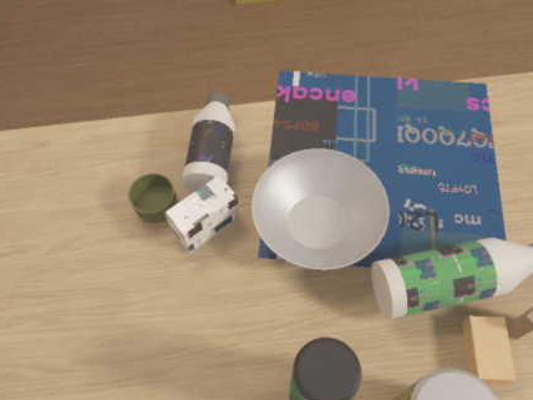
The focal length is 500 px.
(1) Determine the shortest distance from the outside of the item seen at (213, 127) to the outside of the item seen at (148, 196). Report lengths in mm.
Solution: 10
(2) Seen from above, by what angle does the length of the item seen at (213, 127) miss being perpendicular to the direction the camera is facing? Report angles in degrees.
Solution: 85
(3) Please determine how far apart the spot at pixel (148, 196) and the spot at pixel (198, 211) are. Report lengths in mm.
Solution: 94
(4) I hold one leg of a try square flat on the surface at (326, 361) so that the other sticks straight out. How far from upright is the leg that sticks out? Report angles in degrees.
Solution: 0
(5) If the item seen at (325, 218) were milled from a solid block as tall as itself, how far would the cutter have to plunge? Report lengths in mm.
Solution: 39
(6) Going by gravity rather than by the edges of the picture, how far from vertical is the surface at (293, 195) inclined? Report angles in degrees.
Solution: 53
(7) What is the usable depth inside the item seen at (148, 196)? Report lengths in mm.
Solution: 23
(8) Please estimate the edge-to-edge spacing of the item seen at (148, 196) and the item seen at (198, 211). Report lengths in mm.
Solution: 17
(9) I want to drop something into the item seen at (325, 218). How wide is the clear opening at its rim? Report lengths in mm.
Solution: 146
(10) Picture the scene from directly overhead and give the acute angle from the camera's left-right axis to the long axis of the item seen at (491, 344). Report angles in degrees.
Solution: 88
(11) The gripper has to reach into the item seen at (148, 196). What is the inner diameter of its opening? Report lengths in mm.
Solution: 50
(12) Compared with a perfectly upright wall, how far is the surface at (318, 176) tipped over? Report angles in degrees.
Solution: 49
